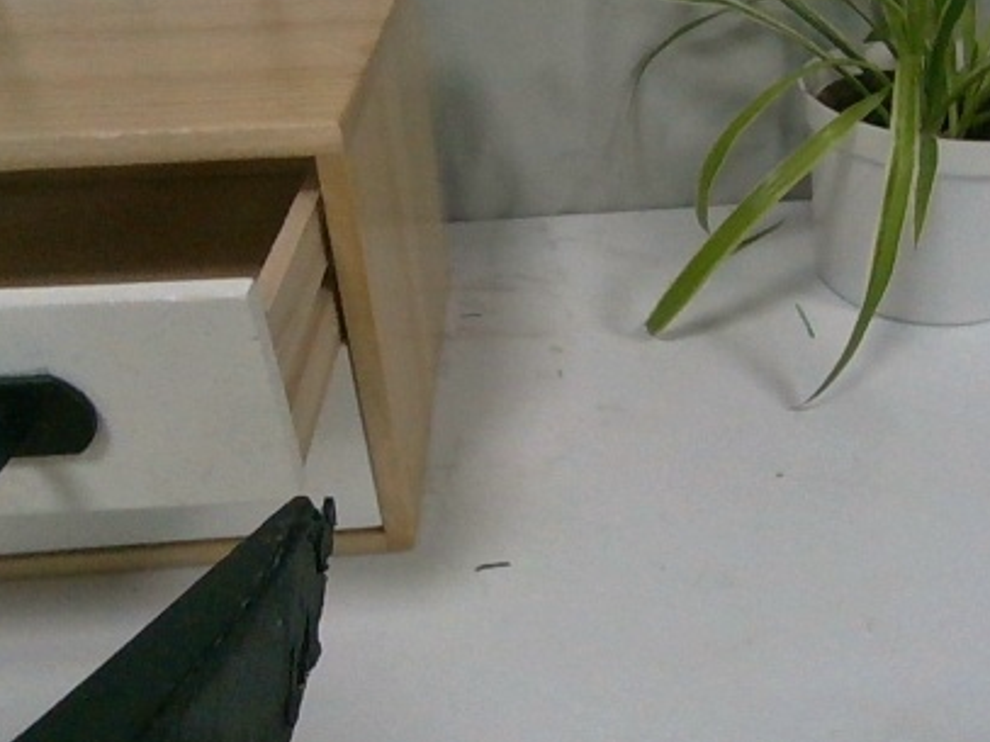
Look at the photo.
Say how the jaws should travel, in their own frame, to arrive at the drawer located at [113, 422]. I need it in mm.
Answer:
left: 155 mm, down: 111 mm and forward: 153 mm
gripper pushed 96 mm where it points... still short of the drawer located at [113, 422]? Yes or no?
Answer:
yes
